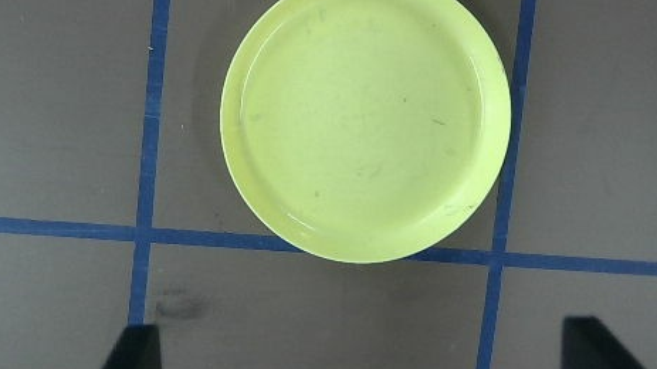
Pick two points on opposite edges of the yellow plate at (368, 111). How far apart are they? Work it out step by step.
Physical size ≈ 18.5 cm
Edges: (220, 116), (508, 116)
Size in pixels = 508 - 220 = 288 px
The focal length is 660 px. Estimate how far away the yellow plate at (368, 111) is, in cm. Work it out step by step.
Depth = focal length * physical size / size in pixels = 660 * 18.5 / 288 = 42.4 cm
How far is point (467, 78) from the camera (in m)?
0.428
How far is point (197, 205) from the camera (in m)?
0.425
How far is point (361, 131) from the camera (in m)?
0.428
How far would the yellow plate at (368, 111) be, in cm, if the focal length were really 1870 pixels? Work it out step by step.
Depth = focal length * physical size / size in pixels = 1870 * 18.5 / 288 = 120.1 cm
